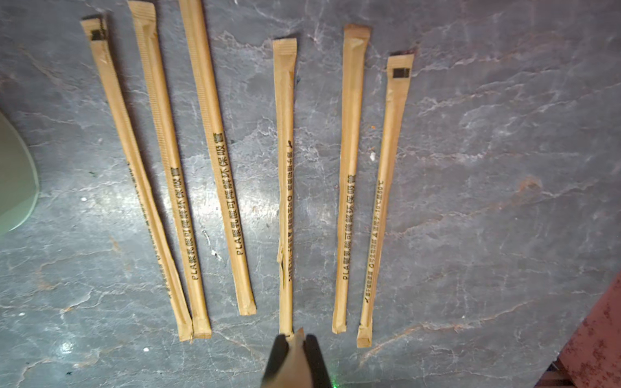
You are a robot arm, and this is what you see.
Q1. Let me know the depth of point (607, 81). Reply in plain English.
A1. Measured from the camera, point (607, 81) is 19.8 cm away.

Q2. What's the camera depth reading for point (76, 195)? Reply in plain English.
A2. The distance between the camera and point (76, 195) comes out to 18.3 cm.

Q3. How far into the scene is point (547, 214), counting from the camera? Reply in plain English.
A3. From where the picture was taken, point (547, 214) is about 24.0 cm away.

